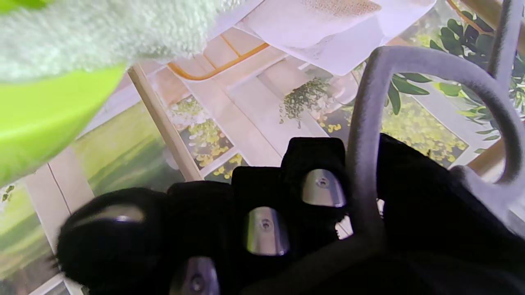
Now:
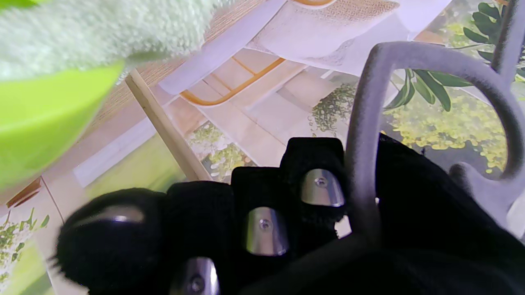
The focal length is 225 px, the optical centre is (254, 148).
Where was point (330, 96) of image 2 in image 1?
[302, 87]
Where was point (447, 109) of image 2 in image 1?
[395, 112]
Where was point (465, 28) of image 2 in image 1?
[431, 40]
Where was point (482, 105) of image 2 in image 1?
[425, 112]
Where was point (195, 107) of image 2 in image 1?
[180, 80]
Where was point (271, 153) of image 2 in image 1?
[244, 132]
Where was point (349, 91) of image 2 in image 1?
[319, 85]
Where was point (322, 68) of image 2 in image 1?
[301, 59]
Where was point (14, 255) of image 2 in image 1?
[5, 195]
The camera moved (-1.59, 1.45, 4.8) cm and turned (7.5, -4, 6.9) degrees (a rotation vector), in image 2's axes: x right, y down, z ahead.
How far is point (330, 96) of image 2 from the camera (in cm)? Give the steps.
In image 1: (302, 87)
Lens distortion: small
Corrected for the turn = (302, 87) rotated by (-7.5, 4, -6.9) degrees = (311, 111)
Disparity in x = 311 − 330 = -19 px
Pixels from centre = 311 − 254 = 57 px
Depth = (focal length × move right − pixels from centre × move ahead) ÷ disparity = (225 × (-1.59) − 57 × 4.8) ÷ (-19) = (-357.75 − 273.6) ÷ (-19) = -631.35 ÷ (-19) = 33.2 cm
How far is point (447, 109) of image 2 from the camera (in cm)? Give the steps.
In image 1: (395, 112)
Lens distortion: small
Corrected for the turn = (395, 112) rotated by (-7.5, 4, -6.9) degrees = (411, 123)
Disparity in x = 411 − 447 = -36 px
Pixels from centre = 411 − 254 = 157 px
Depth = (focal length × move right − pixels from centre × move ahead) ÷ disparity = (225 × (-1.59) − 157 × 4.8) ÷ (-36) = (-357.75 − 753.6) ÷ (-36) = -1111.35 ÷ (-36) = 30.9 cm
